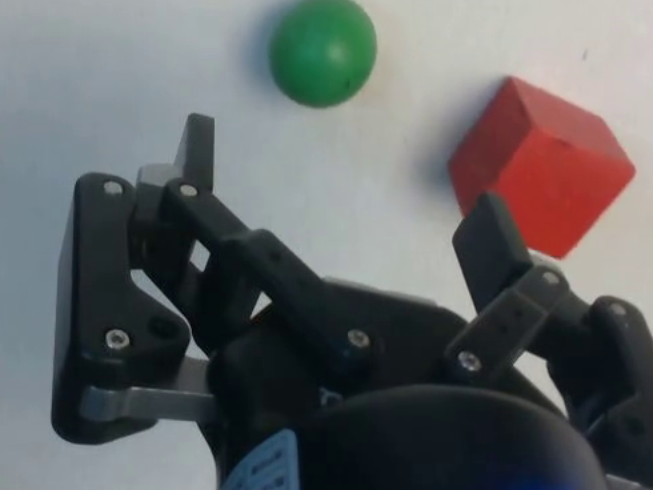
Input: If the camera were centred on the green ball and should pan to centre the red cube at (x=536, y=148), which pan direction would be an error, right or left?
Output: left
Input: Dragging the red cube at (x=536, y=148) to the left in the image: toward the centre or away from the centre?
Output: toward the centre
